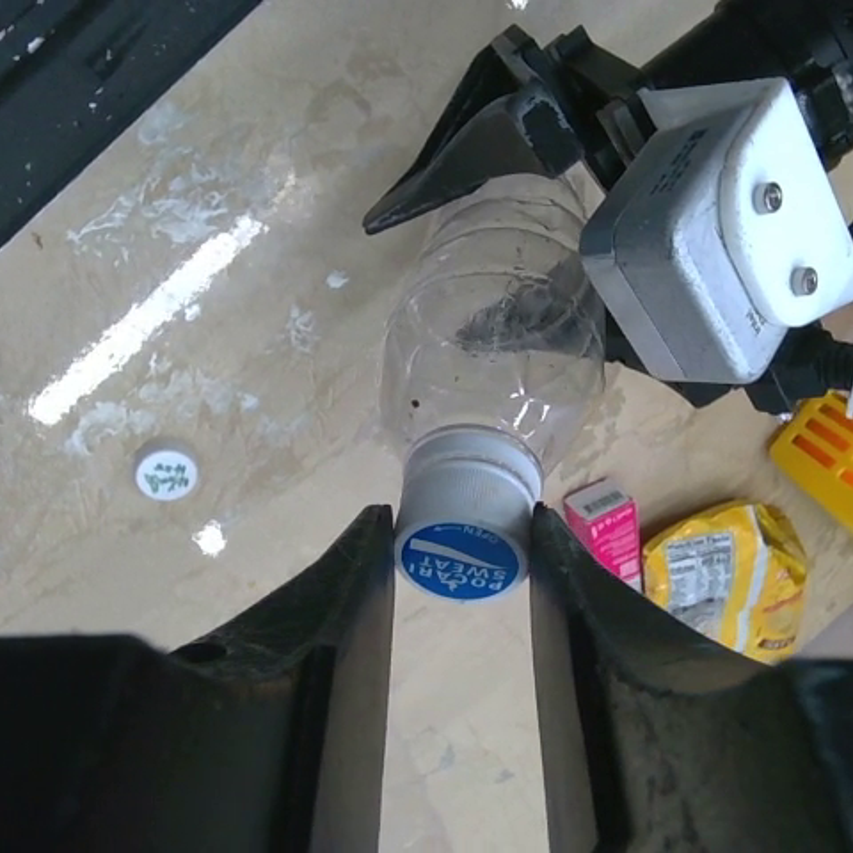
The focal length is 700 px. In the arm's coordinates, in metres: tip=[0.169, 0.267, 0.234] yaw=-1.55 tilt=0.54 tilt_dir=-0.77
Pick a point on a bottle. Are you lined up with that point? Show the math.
Bottle: pixel (493, 381)
Going straight down, the gripper lands at: (462, 521)
Offset right in the image ≈ 0.017 m
Offset up in the image ≈ 0.021 m
Image right, in the arm's axes = (cos(yaw), sin(yaw)) = (cos(-1.55), sin(-1.55)) = (0.021, -1.000)
Image up, in the arm's axes = (-sin(yaw), cos(yaw)) = (1.000, 0.021)
Move = offset right * image right + offset up * image up = 0.017 * (0.021, -1.000) + 0.021 * (1.000, 0.021) = (0.021, -0.017) m
Target = tip + move = (0.169, 0.267) + (0.021, -0.017) = (0.190, 0.250) m
Distance to move = sqrt(0.021^2 + (-0.017)^2) = 0.027 m
Lined up (within 0.02 m)? 0.027 >= 0.02, so no
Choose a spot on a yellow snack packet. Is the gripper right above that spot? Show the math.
Yellow snack packet: pixel (725, 569)
Going straight down, the gripper lands at: (462, 521)
Offset right in the image ≈ 0.284 m
Offset up in the image ≈ -0.248 m
Image right, in the arm's axes = (cos(yaw), sin(yaw)) = (cos(-1.55), sin(-1.55)) = (0.021, -1.000)
Image up, in the arm's axes = (-sin(yaw), cos(yaw)) = (1.000, 0.021)
Move = offset right * image right + offset up * image up = 0.284 * (0.021, -1.000) + (-0.248) * (1.000, 0.021) = (-0.242, -0.289) m
Target = tip + move = (0.169, 0.267) + (-0.242, -0.289) = (-0.073, -0.022) m
Distance to move = sqrt((-0.242)^2 + (-0.289)^2) = 0.377 m
Lined up (within 0.02 m)? 0.377 >= 0.02, so no
